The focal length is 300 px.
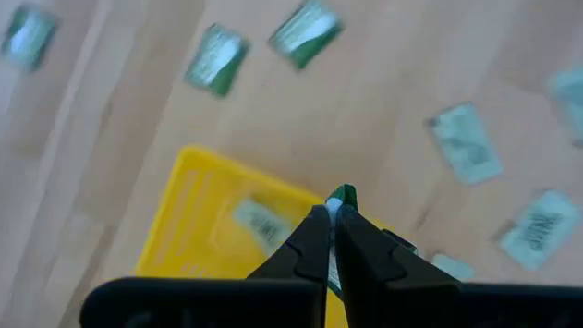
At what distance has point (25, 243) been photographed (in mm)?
274

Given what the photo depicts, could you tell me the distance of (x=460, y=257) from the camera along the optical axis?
241mm

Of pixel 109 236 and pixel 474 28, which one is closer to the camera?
pixel 474 28

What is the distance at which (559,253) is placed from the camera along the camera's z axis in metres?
0.234

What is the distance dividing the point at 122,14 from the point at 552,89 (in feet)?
1.190

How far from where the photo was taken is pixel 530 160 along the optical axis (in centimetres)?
23.4

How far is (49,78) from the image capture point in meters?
0.270

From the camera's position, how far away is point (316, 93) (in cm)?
24.9

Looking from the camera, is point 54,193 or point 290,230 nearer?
point 290,230

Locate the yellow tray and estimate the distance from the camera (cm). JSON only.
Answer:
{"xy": [195, 224], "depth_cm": 24.8}

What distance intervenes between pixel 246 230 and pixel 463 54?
22.8 centimetres

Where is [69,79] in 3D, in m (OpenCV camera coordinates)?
(-0.199, -0.075, 0.268)

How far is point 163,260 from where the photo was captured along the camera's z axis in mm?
225

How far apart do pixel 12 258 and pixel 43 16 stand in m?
0.223

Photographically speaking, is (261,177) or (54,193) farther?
(54,193)

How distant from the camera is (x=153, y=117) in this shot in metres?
0.262

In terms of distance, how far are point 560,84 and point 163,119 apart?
32.5cm

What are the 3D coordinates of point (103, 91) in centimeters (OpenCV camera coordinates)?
(-16.7, -6.5, 26.5)
